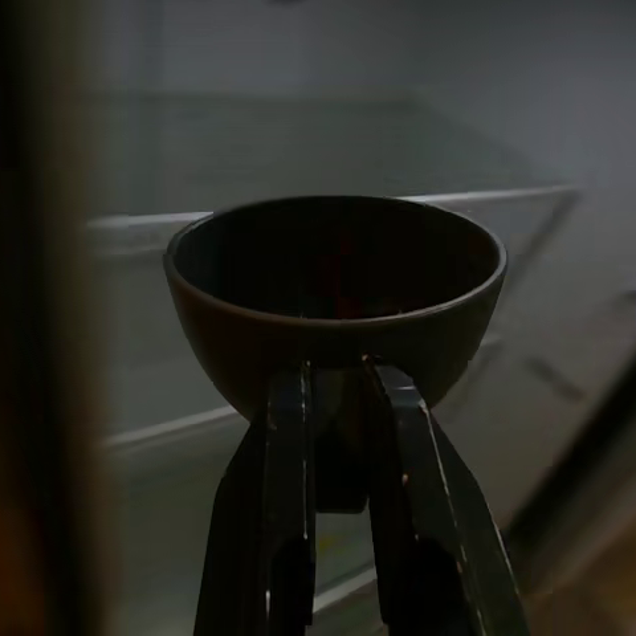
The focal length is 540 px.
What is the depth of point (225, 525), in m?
0.069
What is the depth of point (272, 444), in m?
0.078
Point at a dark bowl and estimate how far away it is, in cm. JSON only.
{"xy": [326, 281], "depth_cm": 18.9}
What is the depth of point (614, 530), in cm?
47.5
